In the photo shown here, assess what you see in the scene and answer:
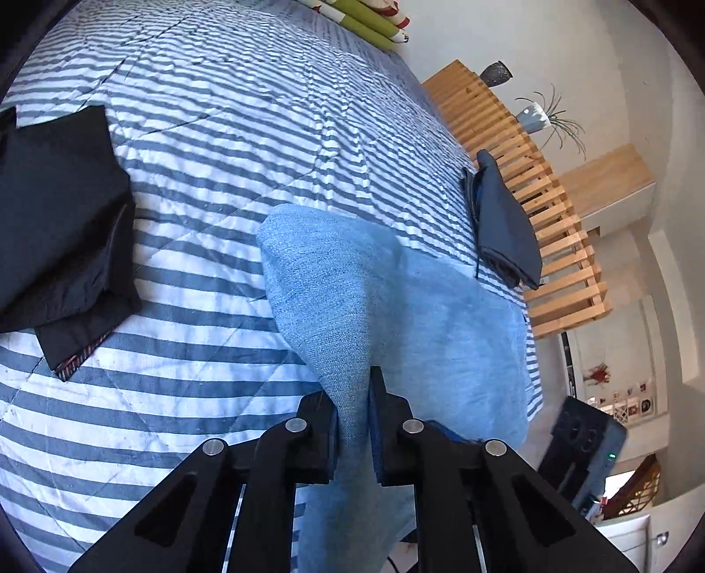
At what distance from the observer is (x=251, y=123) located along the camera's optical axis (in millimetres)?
230

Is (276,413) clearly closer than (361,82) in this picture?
Yes

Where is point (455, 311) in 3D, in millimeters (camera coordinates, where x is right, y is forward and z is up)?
(117, 296, -11)

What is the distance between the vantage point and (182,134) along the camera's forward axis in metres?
0.172

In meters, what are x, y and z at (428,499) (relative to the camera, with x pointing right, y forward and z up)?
(0.018, 0.050, -0.046)

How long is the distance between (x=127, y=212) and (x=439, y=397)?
294 mm

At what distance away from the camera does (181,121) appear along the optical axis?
173 mm

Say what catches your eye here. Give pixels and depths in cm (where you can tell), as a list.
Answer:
- light-blue denim pants (397, 309)
- striped bedspread (220, 132): 20.1 cm

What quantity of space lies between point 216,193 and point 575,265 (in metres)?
0.874

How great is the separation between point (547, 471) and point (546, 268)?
2.490ft

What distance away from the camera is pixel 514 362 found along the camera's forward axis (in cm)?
38.3

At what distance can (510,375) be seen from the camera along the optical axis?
358 mm

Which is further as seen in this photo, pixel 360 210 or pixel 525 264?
pixel 525 264

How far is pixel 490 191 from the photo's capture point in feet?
1.598

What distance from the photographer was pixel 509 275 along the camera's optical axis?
55.0cm

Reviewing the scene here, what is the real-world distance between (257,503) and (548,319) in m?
0.869

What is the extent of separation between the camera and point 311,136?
27.7cm

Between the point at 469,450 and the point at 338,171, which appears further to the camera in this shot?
the point at 338,171
